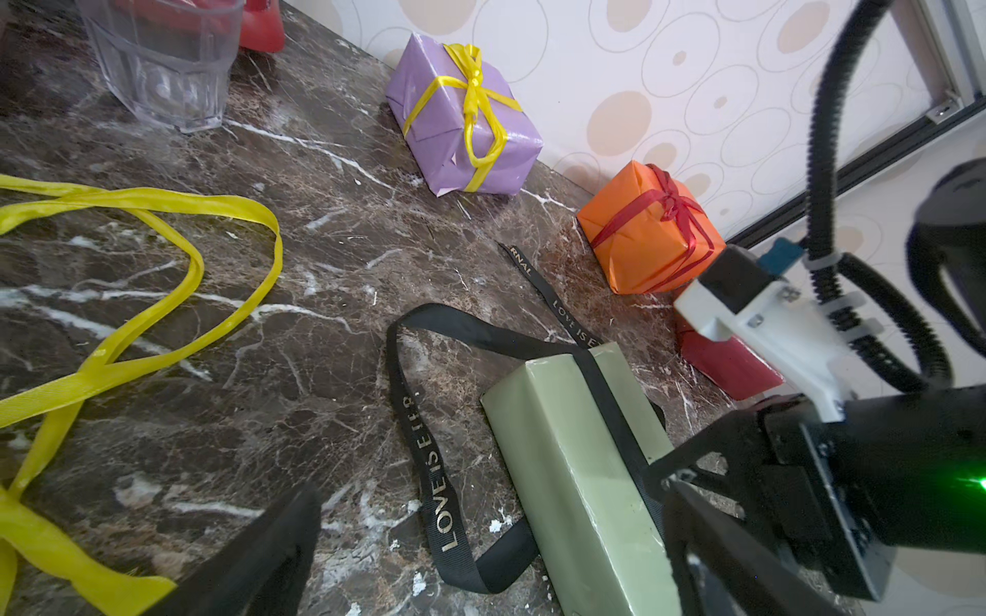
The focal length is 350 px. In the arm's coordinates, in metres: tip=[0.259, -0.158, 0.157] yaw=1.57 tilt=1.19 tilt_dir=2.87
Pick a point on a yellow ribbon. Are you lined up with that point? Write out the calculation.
Yellow ribbon: pixel (467, 56)
Spot straight below the gripper: (341, 543)
Offset right in the image ≈ 0.008 m
Offset up in the image ≈ 0.420 m
Image right, in the arm's axes = (cos(yaw), sin(yaw)) = (cos(1.57), sin(1.57)) = (0.001, 1.000)
Image up, in the arm's axes = (-sin(yaw), cos(yaw)) = (-1.000, 0.001)
Move = offset right × image right + offset up × image up = 0.008 × (0.001, 1.000) + 0.420 × (-1.000, 0.001) = (-0.420, 0.008) m
Target = tip + move = (0.259, -0.158) + (-0.420, 0.008) = (-0.161, -0.150) m
Length of the move = √((-0.420)² + 0.008²) = 0.420 m
Lined up (within 0.02 m)? 0.420 ≥ 0.02, so no
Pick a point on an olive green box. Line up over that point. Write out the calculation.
Olive green box: pixel (601, 544)
Spot straight below the gripper: (341, 543)
Offset right in the image ≈ 0.138 m
Offset up in the image ≈ 0.000 m
Image right, in the arm's axes = (cos(yaw), sin(yaw)) = (cos(1.57), sin(1.57)) = (0.001, 1.000)
Image up, in the arm's axes = (-sin(yaw), cos(yaw)) = (-1.000, 0.001)
Move = offset right × image right + offset up × image up = 0.138 × (0.001, 1.000) + 0.000 × (-1.000, 0.001) = (0.000, 0.138) m
Target = tip + move = (0.259, -0.158) + (0.000, 0.138) = (0.259, -0.020) m
Length of the move = √(0.000² + 0.138²) = 0.138 m
Lined up before moving (within 0.02 m)? 0.138 ≥ 0.02, so no
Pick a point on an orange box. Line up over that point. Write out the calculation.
Orange box: pixel (655, 240)
Spot straight below the gripper: (341, 543)
Offset right in the image ≈ 0.293 m
Offset up in the image ≈ 0.312 m
Image right, in the arm's axes = (cos(yaw), sin(yaw)) = (cos(1.57), sin(1.57)) = (0.001, 1.000)
Image up, in the arm's axes = (-sin(yaw), cos(yaw)) = (-1.000, 0.001)
Move = offset right × image right + offset up × image up = 0.293 × (0.001, 1.000) + 0.312 × (-1.000, 0.001) = (-0.312, 0.293) m
Target = tip + move = (0.259, -0.158) + (-0.312, 0.293) = (-0.053, 0.135) m
Length of the move = √((-0.312)² + 0.293²) = 0.428 m
Lined up before moving (within 0.02 m)? 0.428 ≥ 0.02, so no
